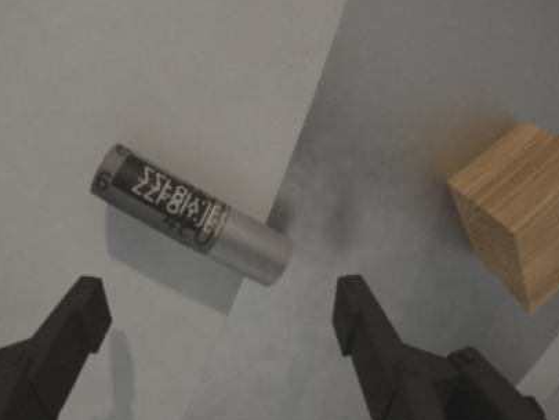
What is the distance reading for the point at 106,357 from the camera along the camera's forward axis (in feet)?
0.49

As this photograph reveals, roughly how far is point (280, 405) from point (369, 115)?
148 millimetres

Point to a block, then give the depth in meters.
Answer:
[533, 210], 0.084 meters

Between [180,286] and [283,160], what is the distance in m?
0.06

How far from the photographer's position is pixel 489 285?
14.7 centimetres

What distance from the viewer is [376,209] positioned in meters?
0.12

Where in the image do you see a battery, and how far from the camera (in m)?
(191,216), 0.101 m

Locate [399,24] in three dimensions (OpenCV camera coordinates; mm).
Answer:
(40, -58, 98)

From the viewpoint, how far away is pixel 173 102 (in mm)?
104

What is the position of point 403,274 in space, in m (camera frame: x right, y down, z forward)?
(0.051, 0.027, 0.138)

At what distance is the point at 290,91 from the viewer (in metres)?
0.10

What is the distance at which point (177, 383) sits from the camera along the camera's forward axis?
15.8 centimetres

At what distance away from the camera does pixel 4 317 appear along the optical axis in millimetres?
138

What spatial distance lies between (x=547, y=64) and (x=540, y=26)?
15mm

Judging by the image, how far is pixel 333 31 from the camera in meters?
0.10
